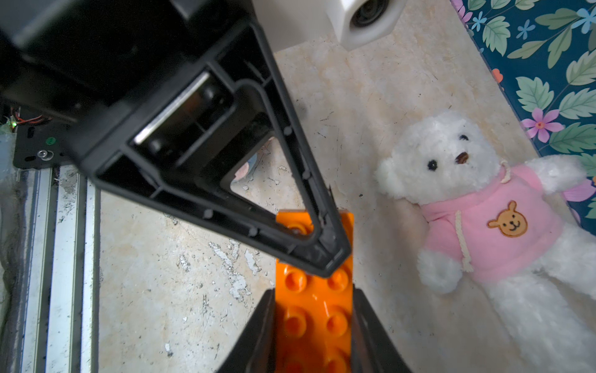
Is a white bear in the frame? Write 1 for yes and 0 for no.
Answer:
1
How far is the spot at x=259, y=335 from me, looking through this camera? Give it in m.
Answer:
The spot at x=259, y=335 sits about 0.063 m away.
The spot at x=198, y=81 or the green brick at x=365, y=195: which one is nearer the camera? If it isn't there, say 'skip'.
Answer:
skip
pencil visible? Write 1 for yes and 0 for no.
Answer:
0
